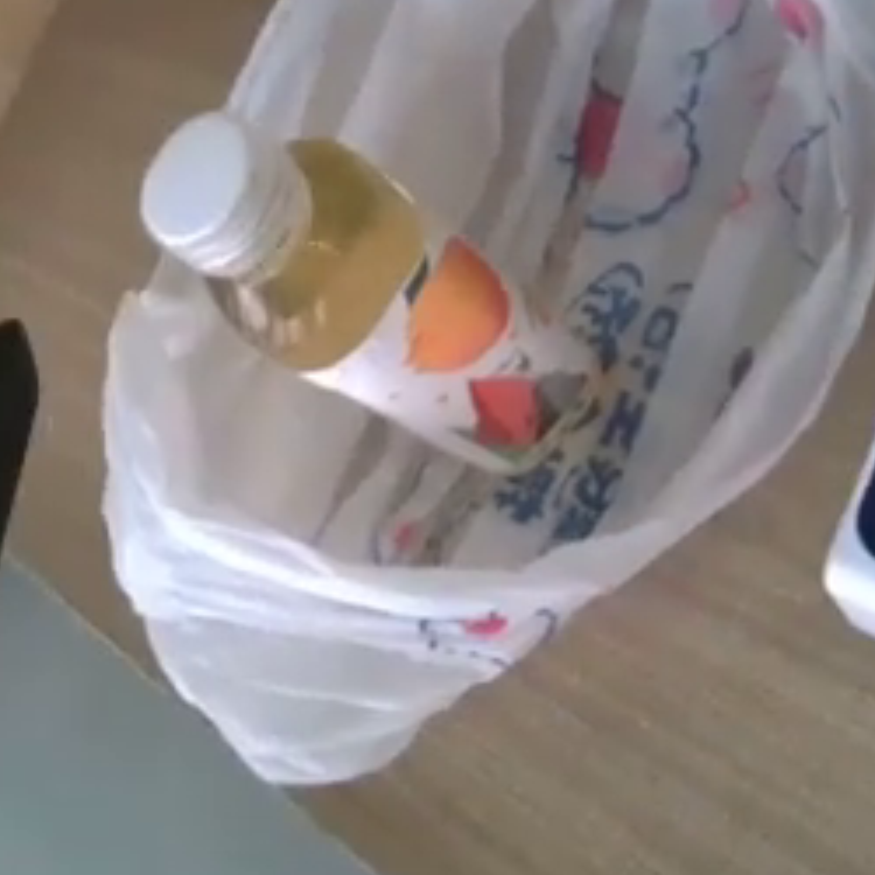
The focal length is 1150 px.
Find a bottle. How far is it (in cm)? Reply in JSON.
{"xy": [355, 288], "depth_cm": 31.3}
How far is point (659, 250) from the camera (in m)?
0.416
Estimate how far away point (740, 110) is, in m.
0.413
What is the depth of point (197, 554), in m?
0.348
